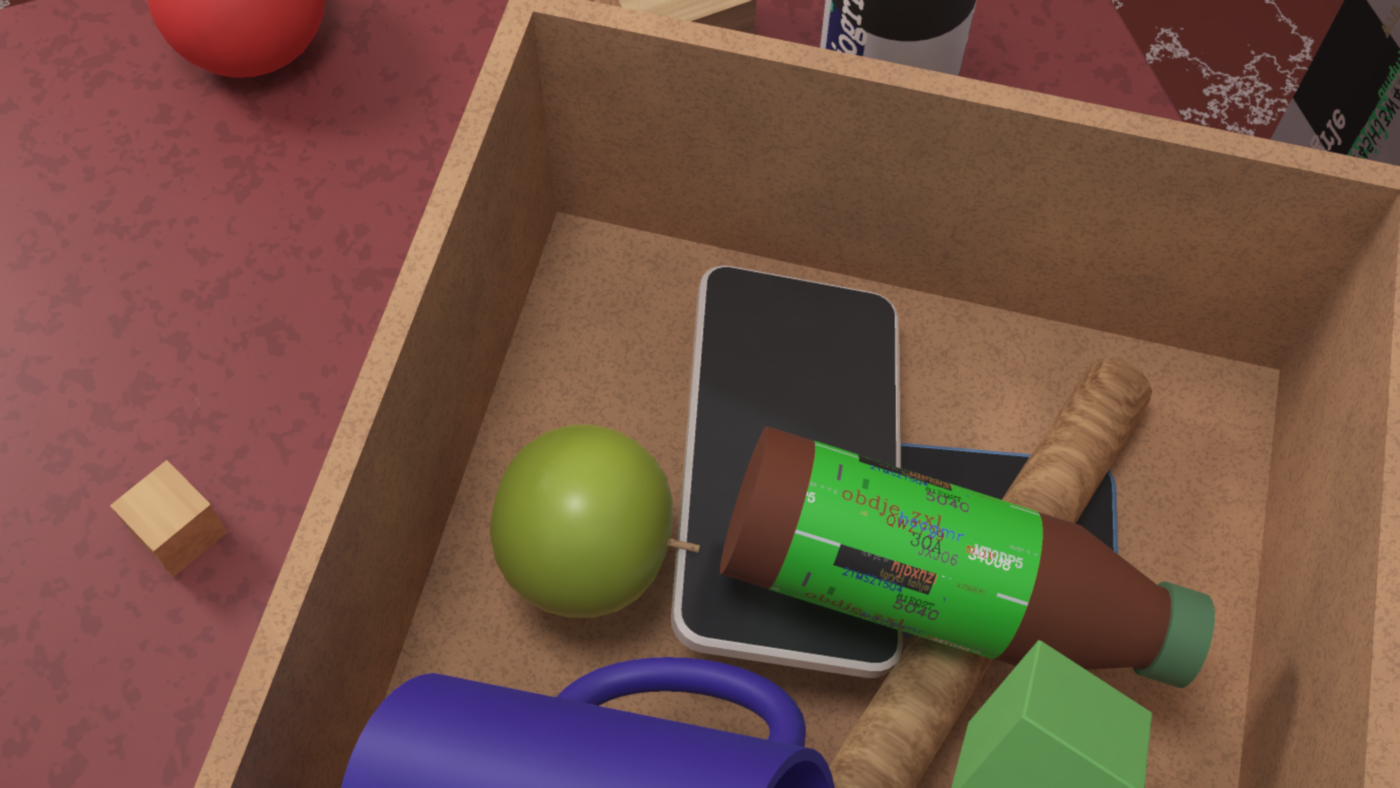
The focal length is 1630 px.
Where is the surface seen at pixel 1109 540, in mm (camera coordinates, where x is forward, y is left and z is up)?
(569, -143, -51)

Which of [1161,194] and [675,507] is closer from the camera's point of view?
[1161,194]

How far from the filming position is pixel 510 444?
0.593 metres

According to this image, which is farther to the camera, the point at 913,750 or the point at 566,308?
the point at 566,308

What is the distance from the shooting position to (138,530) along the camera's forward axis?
0.553 metres

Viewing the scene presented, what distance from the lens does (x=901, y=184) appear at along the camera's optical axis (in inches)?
22.41

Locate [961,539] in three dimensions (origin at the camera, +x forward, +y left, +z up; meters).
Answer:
(0.474, -0.076, -0.042)

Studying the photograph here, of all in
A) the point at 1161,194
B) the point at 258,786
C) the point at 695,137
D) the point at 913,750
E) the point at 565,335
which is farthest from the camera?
the point at 565,335

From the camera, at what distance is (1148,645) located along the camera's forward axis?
0.486m

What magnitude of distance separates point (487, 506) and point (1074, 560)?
0.698ft

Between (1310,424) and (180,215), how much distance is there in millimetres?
428

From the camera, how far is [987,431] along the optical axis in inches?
23.53

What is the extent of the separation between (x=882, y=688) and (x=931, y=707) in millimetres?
17

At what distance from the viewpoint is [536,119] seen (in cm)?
57.5

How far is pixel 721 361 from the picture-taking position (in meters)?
0.567

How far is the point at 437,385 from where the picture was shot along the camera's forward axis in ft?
1.724

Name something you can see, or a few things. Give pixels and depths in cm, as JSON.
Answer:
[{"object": "mug", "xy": [583, 738], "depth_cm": 40.4}, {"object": "phone", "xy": [801, 388], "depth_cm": 56.8}]

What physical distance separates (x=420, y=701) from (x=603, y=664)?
135mm
